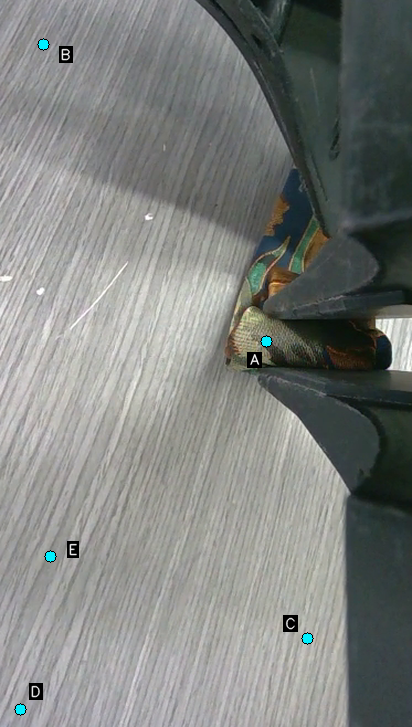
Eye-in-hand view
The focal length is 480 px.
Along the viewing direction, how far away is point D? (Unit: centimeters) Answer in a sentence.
Relative to the camera, point D sits at a depth of 16.4 cm.
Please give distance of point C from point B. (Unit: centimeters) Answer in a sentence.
Point C and point B sit about 27.8 cm from each other.
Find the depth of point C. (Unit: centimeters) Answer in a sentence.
Point C lies at roughly 18.3 cm from the camera.
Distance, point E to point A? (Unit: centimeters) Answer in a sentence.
Between point E and point A, the distance is 11.2 cm.
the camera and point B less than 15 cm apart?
No
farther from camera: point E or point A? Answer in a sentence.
In this photo, of point E and point A, the more distant one is point E.
